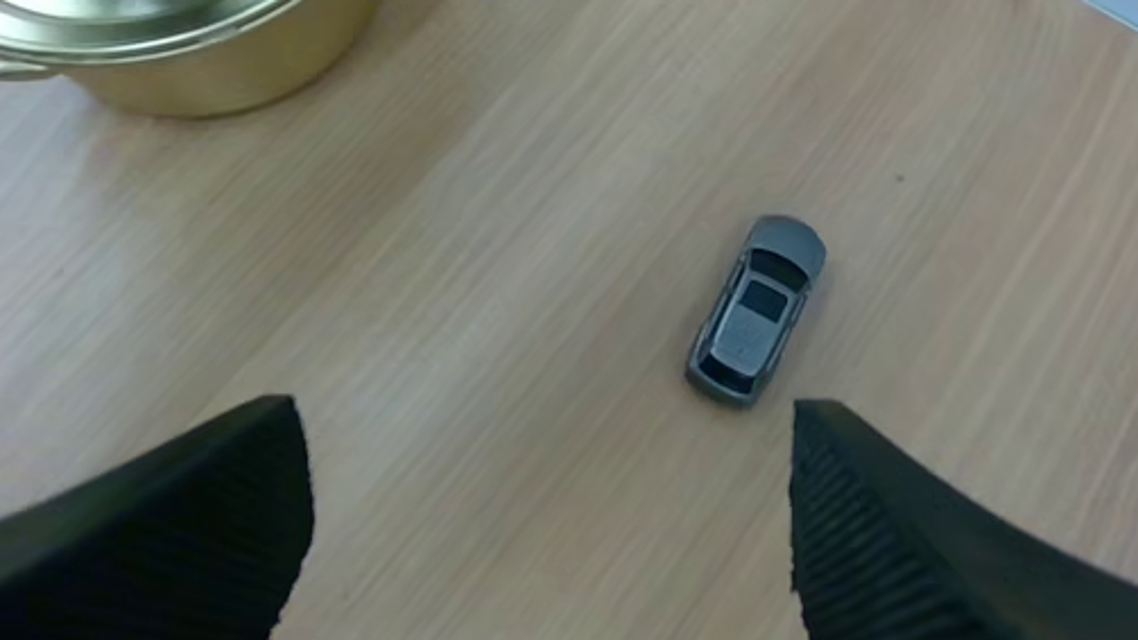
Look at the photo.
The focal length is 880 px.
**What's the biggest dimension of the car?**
0.07 m

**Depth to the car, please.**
0.27 m

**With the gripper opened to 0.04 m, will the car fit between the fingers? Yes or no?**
yes

